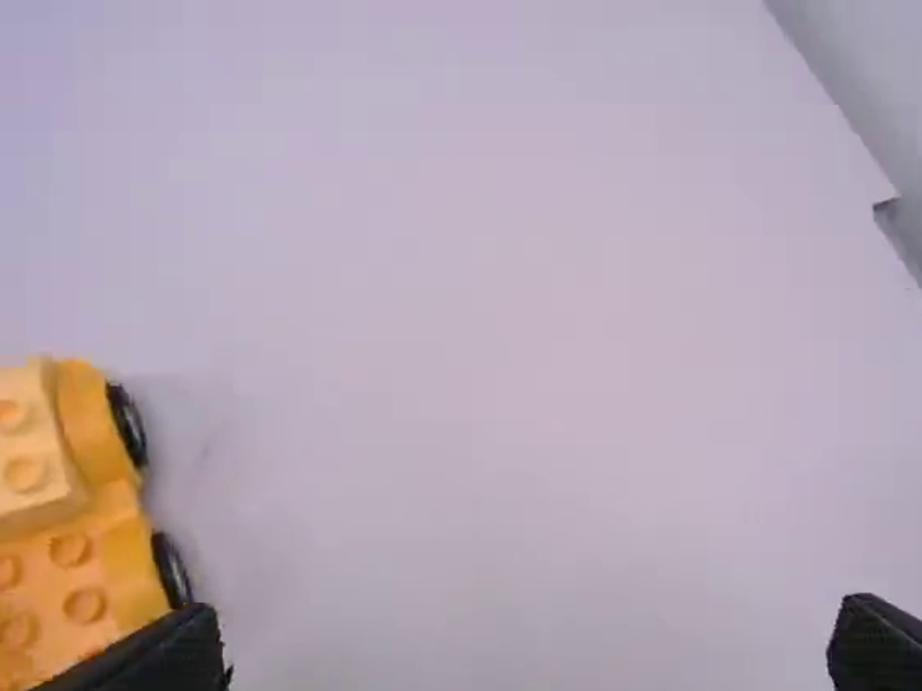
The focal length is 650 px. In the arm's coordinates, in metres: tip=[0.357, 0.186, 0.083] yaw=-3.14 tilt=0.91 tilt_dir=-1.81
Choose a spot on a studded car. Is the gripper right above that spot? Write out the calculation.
Studded car: at (74, 573)
Spot straight below the gripper: (419, 662)
Error right in the image ≈ -0.094 m
Error up in the image ≈ 0.019 m
Image right, in the arm's axes = (cos(yaw), sin(yaw)) = (cos(-3.14), sin(-3.14)) = (-1.000, -0.002)
Image up, in the arm's axes = (-sin(yaw), cos(yaw)) = (0.002, -1.000)
Move = error right · image right + error up · image up = -0.094 · (-1.000, -0.002) + 0.019 · (0.002, -1.000) = (0.094, -0.019) m
Target = tip + move = (0.357, 0.186) + (0.094, -0.019) = (0.451, 0.167) m
Length of the move = √(0.094² + (-0.019)²) = 0.096 m
Lined up (within 0.02 m)? 0.096 ≥ 0.02, so no
